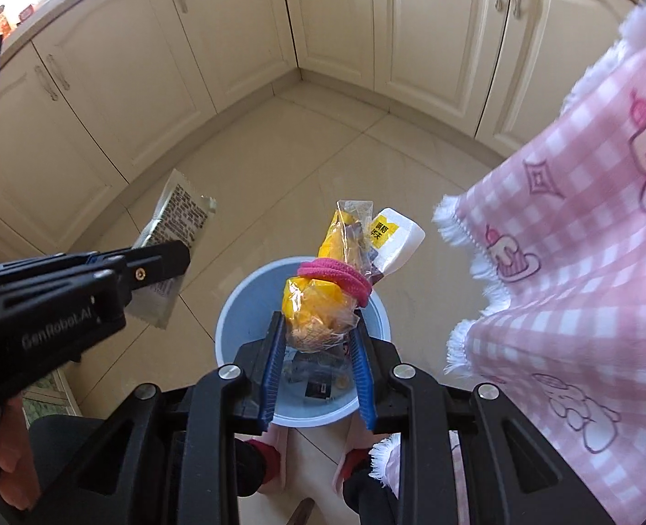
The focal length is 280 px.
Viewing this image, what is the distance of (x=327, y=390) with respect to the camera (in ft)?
1.807

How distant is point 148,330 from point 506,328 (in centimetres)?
78.9

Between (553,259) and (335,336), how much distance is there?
0.497 feet

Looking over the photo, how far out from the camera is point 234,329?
40.4 centimetres

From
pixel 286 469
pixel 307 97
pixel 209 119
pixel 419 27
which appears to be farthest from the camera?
pixel 307 97

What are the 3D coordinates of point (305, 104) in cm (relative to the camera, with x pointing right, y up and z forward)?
(-6.9, 63.1, 99.9)

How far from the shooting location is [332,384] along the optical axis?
0.555m

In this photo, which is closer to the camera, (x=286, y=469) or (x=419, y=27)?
(x=286, y=469)

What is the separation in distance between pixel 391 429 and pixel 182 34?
1.010 meters

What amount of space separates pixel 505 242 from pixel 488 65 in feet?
2.176

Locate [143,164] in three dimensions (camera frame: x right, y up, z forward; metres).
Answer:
(-0.625, 0.334, 0.793)

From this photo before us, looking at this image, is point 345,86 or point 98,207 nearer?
point 98,207

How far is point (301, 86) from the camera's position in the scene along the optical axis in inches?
42.06

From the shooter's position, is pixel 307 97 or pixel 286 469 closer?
pixel 286 469

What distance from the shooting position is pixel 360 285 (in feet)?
0.405

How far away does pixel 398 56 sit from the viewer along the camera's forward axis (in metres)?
0.681

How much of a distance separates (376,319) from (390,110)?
85.2cm

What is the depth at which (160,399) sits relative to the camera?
63 millimetres

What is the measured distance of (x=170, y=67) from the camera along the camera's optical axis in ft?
2.074

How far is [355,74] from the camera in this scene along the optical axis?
85.8 centimetres

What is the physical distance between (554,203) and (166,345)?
2.556ft

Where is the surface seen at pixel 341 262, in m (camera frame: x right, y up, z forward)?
(0.008, 0.000, 0.129)

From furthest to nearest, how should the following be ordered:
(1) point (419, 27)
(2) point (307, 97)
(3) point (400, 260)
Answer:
(2) point (307, 97), (1) point (419, 27), (3) point (400, 260)
